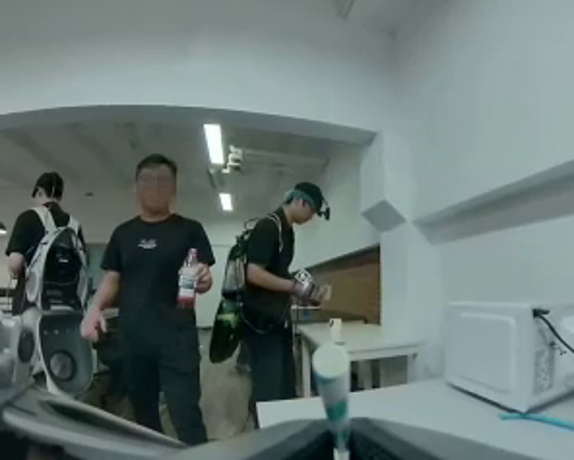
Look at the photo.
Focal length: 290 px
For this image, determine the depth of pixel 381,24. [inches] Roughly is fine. 82 inches.
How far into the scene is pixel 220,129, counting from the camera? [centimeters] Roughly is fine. 336 centimeters.
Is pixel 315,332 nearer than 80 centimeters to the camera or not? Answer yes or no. No.
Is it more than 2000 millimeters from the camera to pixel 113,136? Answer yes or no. Yes.
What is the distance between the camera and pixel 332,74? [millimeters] 1964 millimeters.
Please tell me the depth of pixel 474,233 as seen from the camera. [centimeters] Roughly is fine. 136 centimeters.
